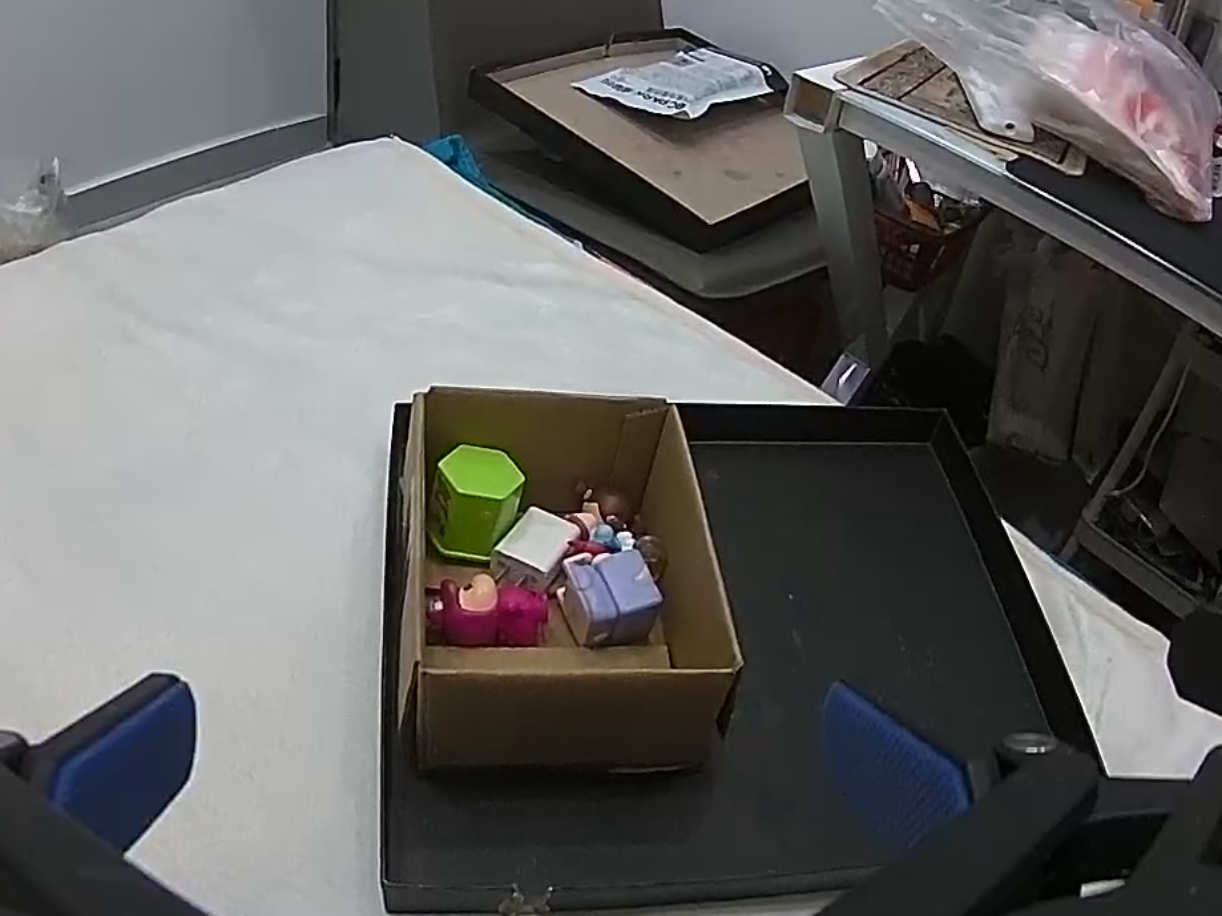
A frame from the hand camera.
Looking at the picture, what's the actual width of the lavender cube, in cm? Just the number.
5.4
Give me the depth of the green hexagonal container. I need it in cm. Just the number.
57.5
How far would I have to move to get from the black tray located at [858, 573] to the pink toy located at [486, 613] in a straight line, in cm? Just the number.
26.3
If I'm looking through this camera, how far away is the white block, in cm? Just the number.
59.4
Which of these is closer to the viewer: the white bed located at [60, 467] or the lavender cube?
lavender cube
